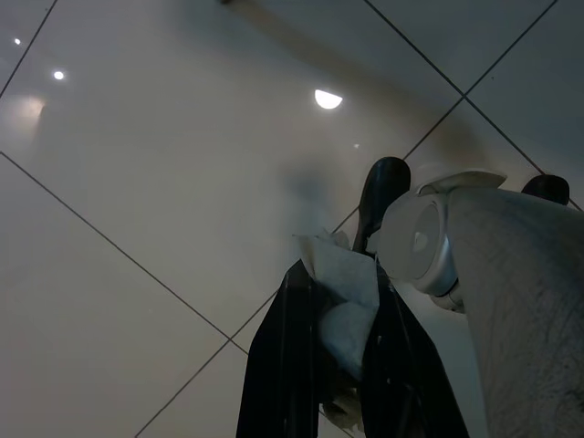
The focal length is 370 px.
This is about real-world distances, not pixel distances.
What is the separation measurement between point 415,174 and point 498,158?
131mm

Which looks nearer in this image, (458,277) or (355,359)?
(355,359)

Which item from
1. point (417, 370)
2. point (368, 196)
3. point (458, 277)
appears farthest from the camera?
point (368, 196)

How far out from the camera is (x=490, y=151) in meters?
0.593

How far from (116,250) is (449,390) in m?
0.712

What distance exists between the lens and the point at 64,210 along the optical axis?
0.674m

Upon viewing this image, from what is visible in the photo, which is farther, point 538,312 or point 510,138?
point 510,138

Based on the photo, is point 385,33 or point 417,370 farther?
point 385,33

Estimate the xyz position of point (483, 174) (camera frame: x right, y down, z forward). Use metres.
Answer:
(0.131, -0.030, 0.268)

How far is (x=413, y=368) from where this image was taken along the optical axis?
0.222 feet

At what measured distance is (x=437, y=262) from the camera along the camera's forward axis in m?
0.238

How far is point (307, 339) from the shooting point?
71 mm

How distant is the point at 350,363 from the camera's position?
72mm

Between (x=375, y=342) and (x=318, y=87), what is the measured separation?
573mm

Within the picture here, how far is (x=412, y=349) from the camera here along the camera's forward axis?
0.070 meters

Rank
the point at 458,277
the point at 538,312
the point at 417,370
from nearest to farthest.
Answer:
the point at 417,370 < the point at 538,312 < the point at 458,277

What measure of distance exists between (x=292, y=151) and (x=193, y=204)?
7.74 inches

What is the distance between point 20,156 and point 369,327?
79.3 cm

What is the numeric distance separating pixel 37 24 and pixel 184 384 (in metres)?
0.686

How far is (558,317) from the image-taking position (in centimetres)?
13.0

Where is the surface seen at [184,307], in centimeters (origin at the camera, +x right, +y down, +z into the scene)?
(-21.2, 16.6, 68.5)

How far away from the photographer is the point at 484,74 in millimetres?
574

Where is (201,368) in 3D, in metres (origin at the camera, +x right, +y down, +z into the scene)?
(-0.188, 0.287, 0.705)
